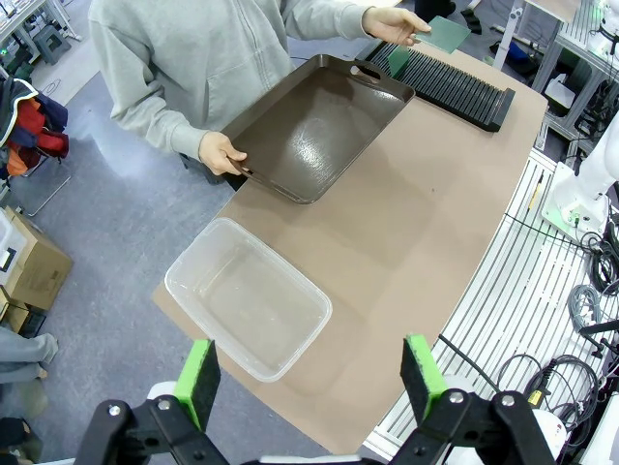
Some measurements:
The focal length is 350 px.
I want to know how far pixel (234, 245) is from the camera.
79 cm.
Does pixel (53, 31) lie beyond 600 cm of the camera?
no
Does pixel (206, 86) appear closer to the camera than pixel (83, 125) in this picture?
yes
Estimate the real-world distance between pixel (83, 125) and pixel (53, 31).
Around 174 cm.
How far apart are pixel (117, 349) and pixel (142, 263) in real space, point to point?
They're about 49 cm apart.
I'd like the distance from the camera to pixel (110, 434).
The depth is 8 cm.
Depth to pixel (117, 349), please.
Close to 160 cm.
